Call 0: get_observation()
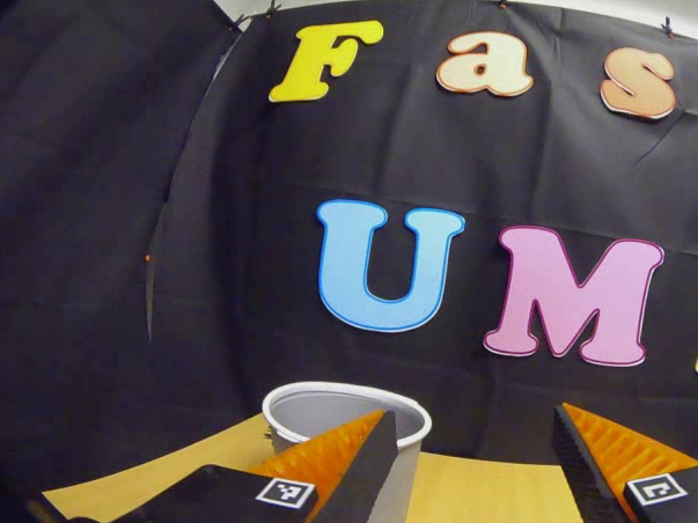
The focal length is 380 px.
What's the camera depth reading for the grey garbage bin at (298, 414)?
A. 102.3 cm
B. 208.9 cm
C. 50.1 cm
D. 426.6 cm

C

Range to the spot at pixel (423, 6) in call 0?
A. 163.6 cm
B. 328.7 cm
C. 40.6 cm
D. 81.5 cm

D

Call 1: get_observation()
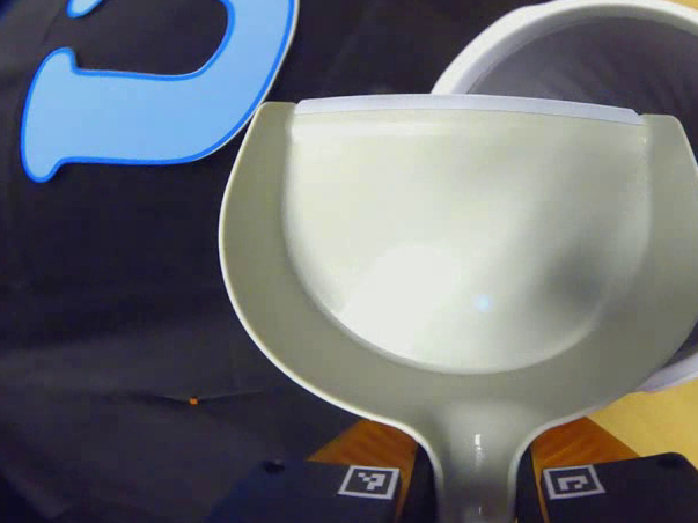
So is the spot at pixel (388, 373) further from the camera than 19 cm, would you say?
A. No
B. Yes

A

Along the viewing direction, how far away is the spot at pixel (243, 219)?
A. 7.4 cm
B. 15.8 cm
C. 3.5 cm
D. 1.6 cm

B

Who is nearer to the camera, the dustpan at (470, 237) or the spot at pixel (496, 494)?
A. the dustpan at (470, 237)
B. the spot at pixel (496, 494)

B

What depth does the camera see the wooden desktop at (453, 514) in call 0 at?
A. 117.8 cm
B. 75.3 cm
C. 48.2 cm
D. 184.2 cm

C

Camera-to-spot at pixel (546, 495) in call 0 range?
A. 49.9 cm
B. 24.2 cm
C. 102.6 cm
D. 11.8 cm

A

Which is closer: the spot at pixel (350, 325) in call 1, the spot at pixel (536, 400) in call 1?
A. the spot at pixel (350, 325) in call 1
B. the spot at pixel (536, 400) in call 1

B

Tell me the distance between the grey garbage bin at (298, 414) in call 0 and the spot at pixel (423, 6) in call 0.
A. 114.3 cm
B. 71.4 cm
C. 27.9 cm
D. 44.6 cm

A

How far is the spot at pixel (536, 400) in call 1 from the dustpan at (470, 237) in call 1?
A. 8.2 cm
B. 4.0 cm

A

